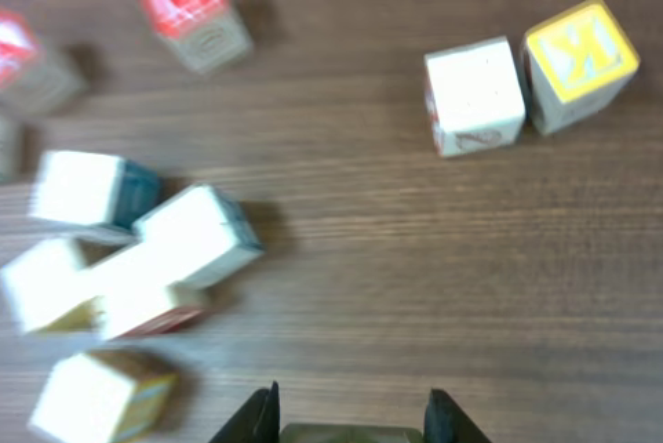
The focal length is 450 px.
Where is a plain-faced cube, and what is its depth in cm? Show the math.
Position in the image: (476, 97)
Endpoints: (462, 47), (485, 150)
Apparent span = sqrt((485 - 462)**2 + (150 - 47)**2) = 106 px
Actual span ~ 4.2 cm
Depth = focal length * actual span / apparent span = 450 * 4.2 / 106 = 17.8 cm
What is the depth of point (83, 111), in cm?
23.2
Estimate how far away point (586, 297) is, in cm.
18.0
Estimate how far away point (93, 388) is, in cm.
17.2
